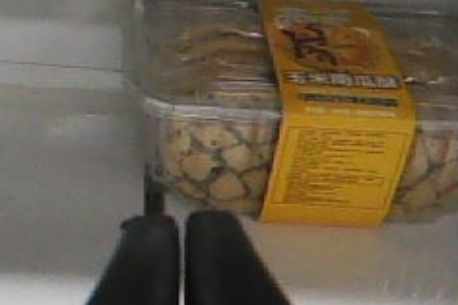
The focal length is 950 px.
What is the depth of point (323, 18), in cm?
62.3
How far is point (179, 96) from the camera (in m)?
0.53
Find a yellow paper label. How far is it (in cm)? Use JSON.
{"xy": [321, 107], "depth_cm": 52.6}
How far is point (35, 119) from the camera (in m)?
0.66
